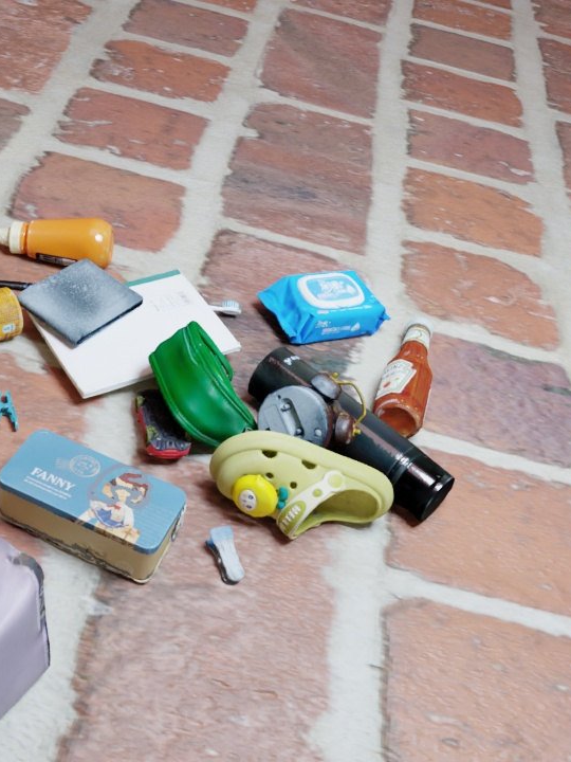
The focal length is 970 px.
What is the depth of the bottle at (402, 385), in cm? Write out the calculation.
Opposite edges: (420, 322), (393, 428)
Real size across the view ≈ 13.2 cm
Apparent size = √((420 - 393)² + (428 - 322)²) = 109 px
Distance from the camera = focal length · real size / apparent size = 970 · 13.2 / 109 = 117.5 cm
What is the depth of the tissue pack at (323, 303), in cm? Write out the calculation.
Opposite edges: (258, 293), (388, 317)
Real size across the view ≈ 16.9 cm
Apparent size = √((388 - 258)² + (317 - 293)²) = 132 px
Distance from the camera = focal length · real size / apparent size = 970 · 16.9 / 132 = 124.2 cm
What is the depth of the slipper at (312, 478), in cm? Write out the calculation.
Opposite edges: (215, 449), (383, 515)
Real size across the view ≈ 18.2 cm
Apparent size = √((383 - 215)² + (515 - 449)²) = 180 px
Distance from the camera = focal length · real size / apparent size = 970 · 18.2 / 180 = 98.1 cm
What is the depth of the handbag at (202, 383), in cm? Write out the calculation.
Opposite edges: (174, 333), (225, 440)
Real size across the view ≈ 12.9 cm
Apparent size = √((225 - 174)² + (440 - 333)²) = 119 px
Distance from the camera = focal length · real size / apparent size = 970 · 12.9 / 119 = 105.2 cm
